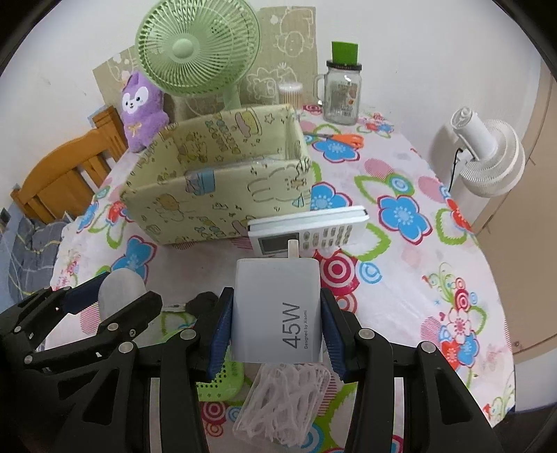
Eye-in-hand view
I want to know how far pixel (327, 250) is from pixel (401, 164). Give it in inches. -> Around 9in, point to point.
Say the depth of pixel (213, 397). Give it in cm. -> Estimated at 15cm.
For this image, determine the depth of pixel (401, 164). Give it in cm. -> Maybe 31cm.
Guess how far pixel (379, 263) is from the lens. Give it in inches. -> Estimated at 8in.
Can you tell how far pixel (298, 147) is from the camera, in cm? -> I'd say 19cm.
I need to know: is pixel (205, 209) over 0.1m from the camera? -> yes
